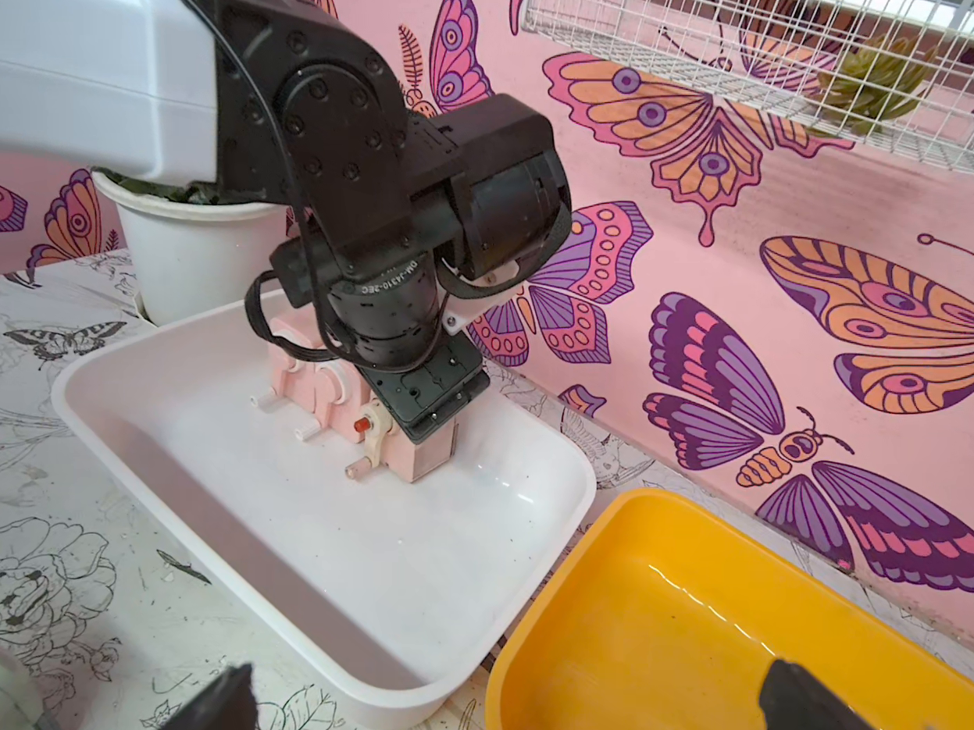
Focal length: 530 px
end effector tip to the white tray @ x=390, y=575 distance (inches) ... 13
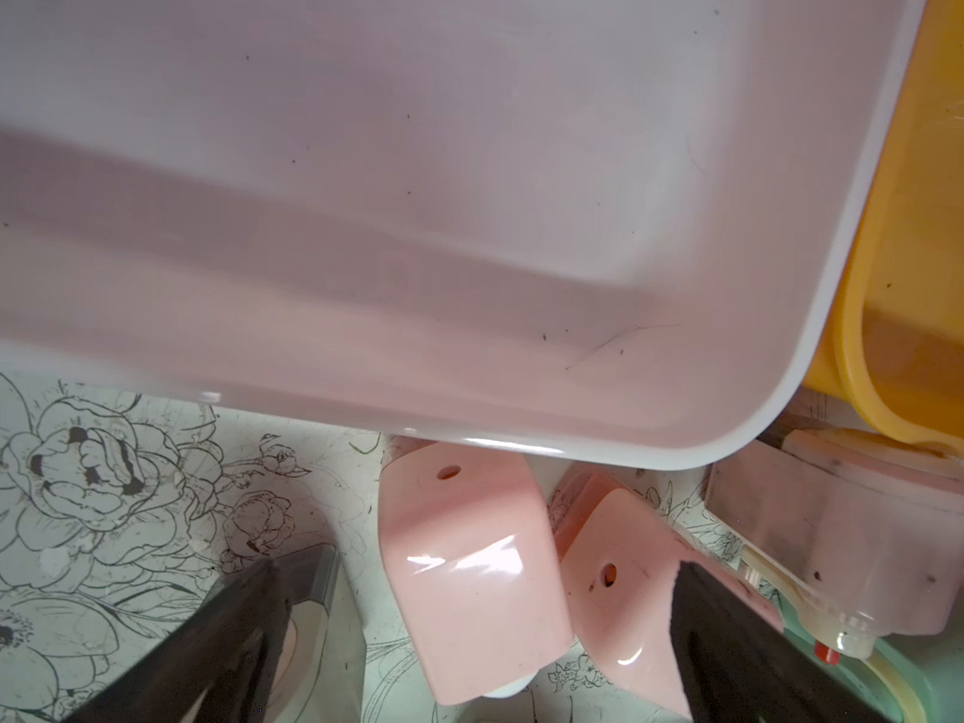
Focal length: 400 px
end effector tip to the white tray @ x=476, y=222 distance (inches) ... 5
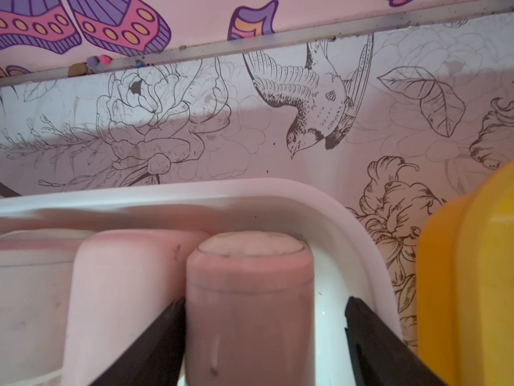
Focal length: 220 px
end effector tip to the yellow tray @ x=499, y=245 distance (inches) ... 6
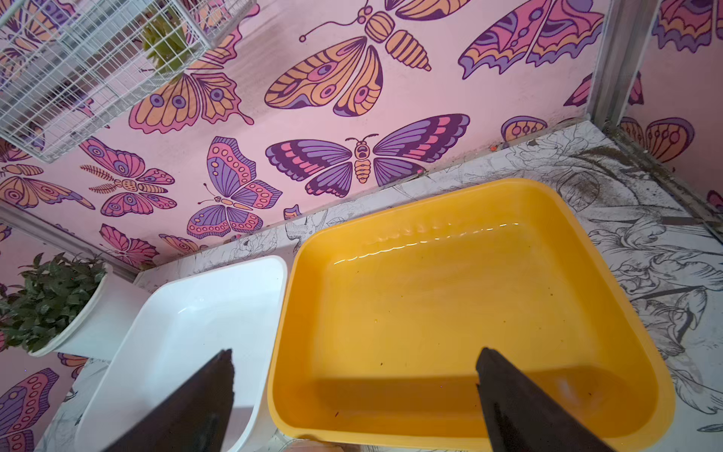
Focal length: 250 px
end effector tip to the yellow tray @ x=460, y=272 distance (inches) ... 11
